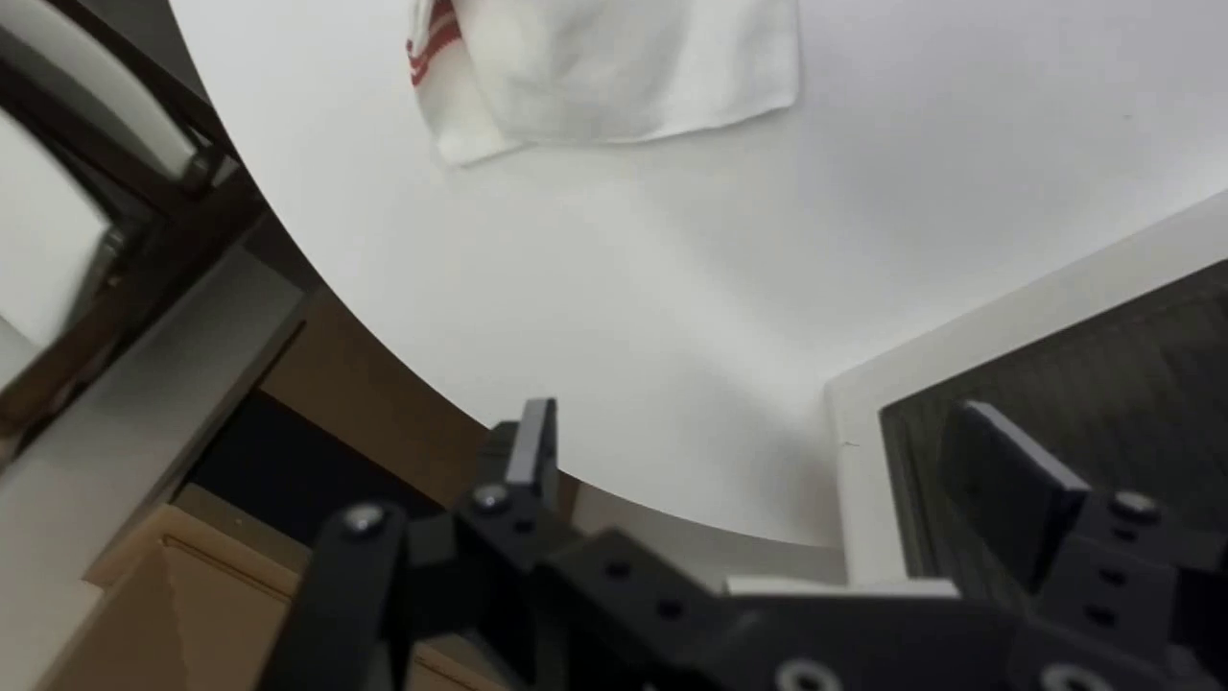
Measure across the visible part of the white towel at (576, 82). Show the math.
True span ≈ 22.4 cm
Opposite edges: (413, 82), (798, 82)
Apparent span = 798 - 413 = 385 px
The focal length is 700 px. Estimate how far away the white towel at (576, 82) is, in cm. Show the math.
Distance = focal length × true span / apparent span = 700 × 22.4 / 385 = 40.7 cm
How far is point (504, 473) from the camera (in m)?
0.131
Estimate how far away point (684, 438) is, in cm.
59.8
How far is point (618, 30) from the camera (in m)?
0.378
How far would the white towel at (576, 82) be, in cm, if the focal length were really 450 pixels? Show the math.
Distance = focal length × true span / apparent span = 450 × 22.4 / 385 = 26.2 cm
